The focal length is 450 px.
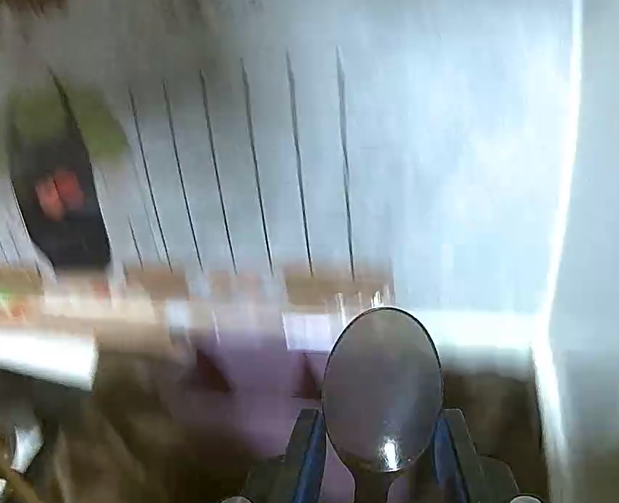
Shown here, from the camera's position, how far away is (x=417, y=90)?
0.326 meters

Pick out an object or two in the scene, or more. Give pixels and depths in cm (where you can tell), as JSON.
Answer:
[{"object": "dark grey spoon", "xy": [384, 388], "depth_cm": 12.0}, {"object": "brown cloth", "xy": [128, 469], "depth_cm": 36.0}, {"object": "purple utensil caddy", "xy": [252, 388]}]

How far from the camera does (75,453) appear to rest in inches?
14.64

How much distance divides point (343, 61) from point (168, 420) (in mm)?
365

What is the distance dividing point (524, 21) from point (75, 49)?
1.336ft

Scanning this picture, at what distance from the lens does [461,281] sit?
0.392m

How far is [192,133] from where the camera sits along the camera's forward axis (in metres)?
0.394

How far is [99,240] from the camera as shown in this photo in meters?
0.489

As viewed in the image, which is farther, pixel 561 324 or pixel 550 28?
pixel 561 324

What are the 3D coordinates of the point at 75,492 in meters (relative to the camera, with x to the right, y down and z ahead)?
(-0.230, 0.211, 0.335)

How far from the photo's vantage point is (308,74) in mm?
343

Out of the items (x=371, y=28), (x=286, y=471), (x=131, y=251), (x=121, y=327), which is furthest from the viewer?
(x=121, y=327)

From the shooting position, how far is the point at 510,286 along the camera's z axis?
1.244 ft

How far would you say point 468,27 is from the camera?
0.953ft

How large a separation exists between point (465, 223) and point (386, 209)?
69 millimetres

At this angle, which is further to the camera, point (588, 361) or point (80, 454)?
point (80, 454)

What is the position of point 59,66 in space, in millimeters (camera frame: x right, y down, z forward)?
(-269, -200, 394)

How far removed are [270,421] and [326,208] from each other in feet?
0.628
